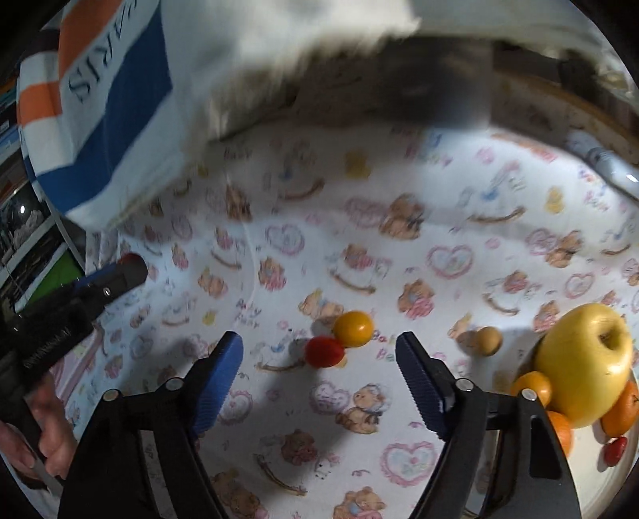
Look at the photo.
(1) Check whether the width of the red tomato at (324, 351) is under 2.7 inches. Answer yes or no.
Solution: yes
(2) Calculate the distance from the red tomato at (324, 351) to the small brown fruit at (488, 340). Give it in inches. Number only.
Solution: 4.8
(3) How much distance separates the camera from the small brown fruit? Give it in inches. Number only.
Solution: 5.7
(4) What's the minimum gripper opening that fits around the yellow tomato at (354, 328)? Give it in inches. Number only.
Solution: 1.2
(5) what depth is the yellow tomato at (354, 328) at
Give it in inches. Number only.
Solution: 6.7
